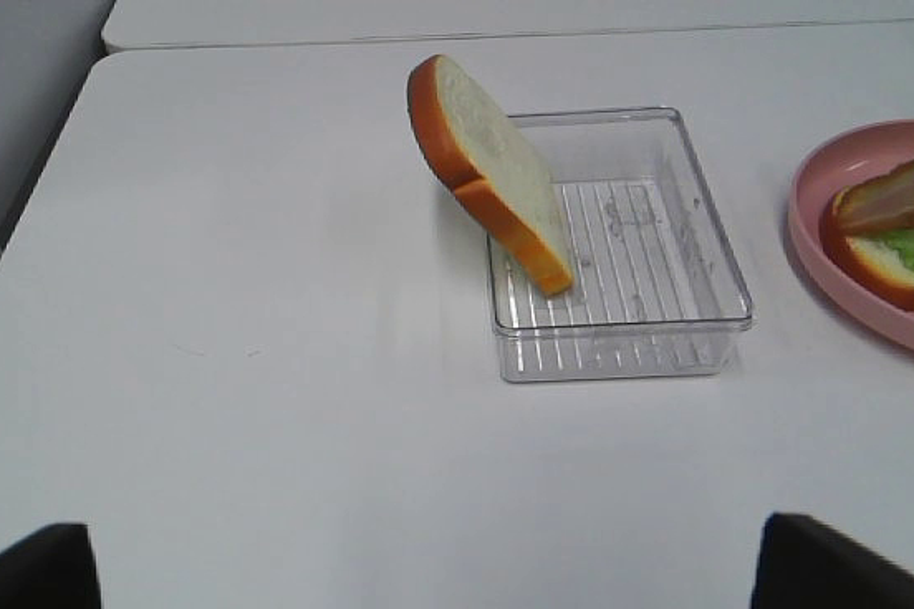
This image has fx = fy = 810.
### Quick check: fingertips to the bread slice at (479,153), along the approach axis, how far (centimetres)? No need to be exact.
35 centimetres in the pointing direction.

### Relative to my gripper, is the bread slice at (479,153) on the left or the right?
Right, that's it.

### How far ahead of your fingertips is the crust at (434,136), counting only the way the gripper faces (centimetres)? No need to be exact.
About 33 centimetres, forward only.

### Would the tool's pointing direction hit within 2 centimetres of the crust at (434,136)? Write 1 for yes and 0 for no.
0

